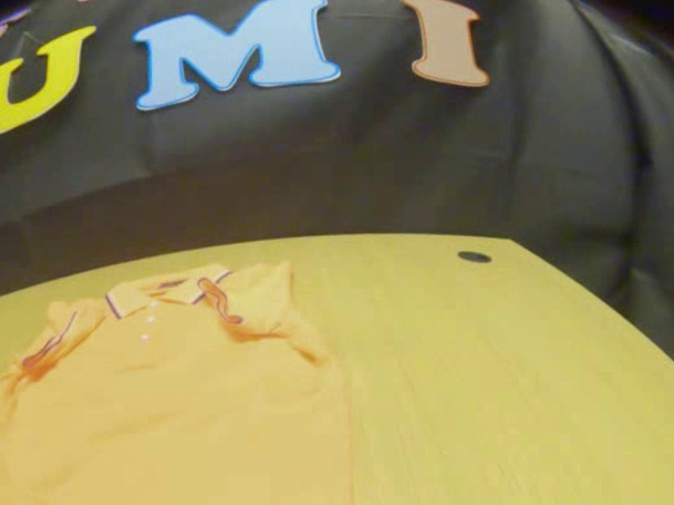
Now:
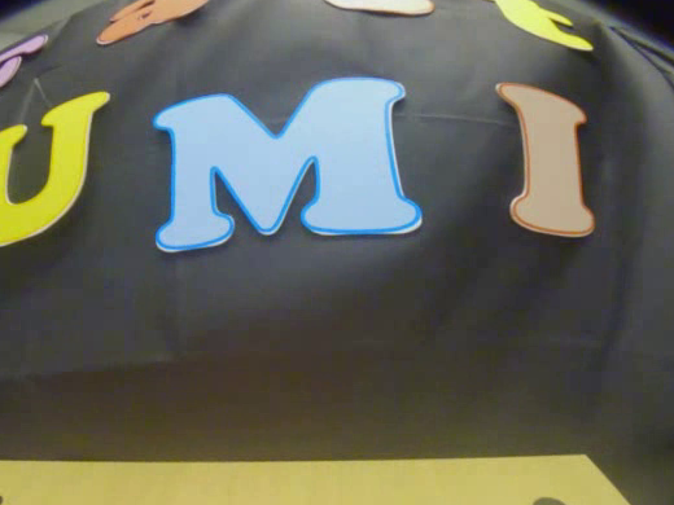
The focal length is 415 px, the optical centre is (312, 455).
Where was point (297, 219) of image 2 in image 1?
[246, 79]
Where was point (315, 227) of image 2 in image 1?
[260, 82]
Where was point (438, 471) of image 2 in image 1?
[374, 243]
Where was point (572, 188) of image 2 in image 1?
[466, 57]
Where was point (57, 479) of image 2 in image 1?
[49, 291]
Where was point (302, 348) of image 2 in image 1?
[254, 158]
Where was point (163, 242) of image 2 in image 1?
[142, 104]
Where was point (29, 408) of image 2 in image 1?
[23, 245]
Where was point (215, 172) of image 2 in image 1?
[183, 60]
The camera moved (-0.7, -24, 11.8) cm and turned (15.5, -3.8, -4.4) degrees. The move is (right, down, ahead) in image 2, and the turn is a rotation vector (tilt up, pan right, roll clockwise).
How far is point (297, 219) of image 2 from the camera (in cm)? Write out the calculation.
Same point in image 1: (246, 79)
Lens distortion: too large to triangulate
Depth by eye: about 43.3 cm
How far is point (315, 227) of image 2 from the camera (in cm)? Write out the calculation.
Same point in image 1: (260, 82)
Lens distortion: too large to triangulate
Depth by eye: about 43.7 cm
